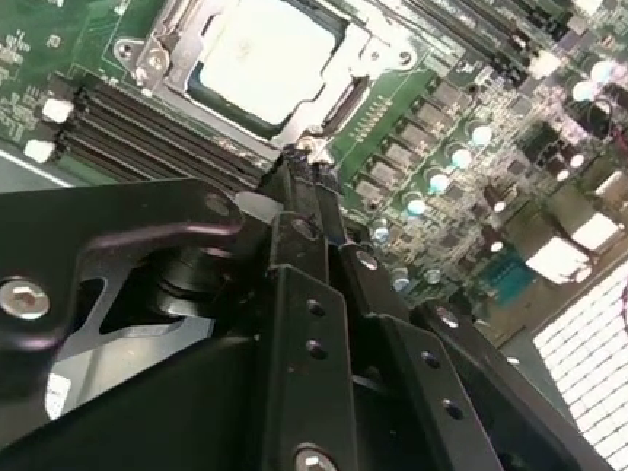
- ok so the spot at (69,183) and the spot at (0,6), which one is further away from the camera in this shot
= spot at (69,183)
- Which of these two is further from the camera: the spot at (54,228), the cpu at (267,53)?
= cpu at (267,53)
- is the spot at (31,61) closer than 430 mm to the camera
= yes
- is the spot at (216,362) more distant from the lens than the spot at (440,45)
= no
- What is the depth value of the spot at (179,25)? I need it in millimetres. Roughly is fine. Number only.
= 208
